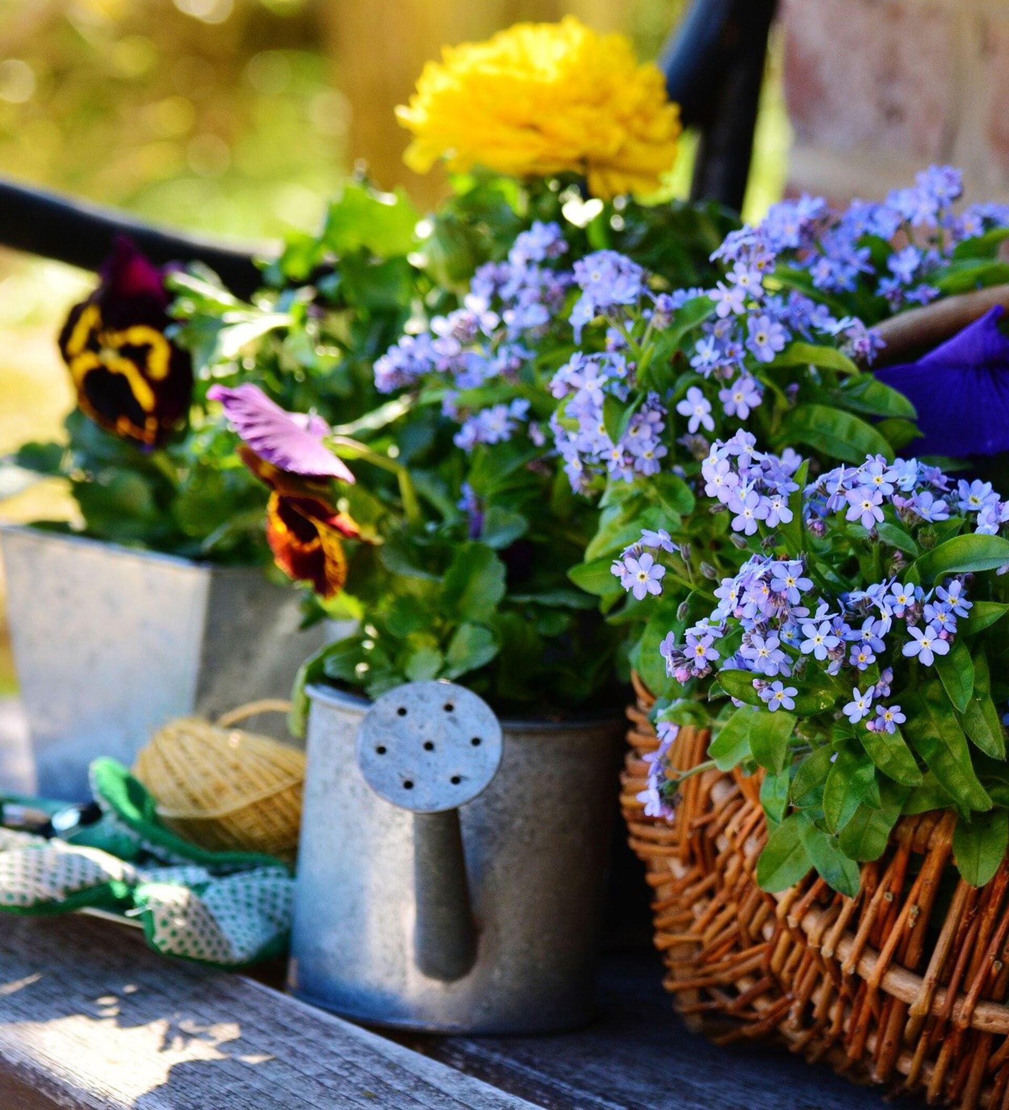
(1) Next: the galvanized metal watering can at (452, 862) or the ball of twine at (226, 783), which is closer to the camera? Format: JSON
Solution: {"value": "galvanized metal watering can"}
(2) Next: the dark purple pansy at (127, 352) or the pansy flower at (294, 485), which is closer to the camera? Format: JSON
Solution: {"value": "pansy flower"}
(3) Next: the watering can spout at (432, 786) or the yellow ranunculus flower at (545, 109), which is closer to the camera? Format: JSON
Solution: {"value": "watering can spout"}
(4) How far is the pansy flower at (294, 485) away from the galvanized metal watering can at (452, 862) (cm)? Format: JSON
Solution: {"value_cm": 13.1}
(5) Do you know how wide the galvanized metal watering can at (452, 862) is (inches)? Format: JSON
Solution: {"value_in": 4.5}
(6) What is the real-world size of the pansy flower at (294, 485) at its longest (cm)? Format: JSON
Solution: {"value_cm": 7.3}
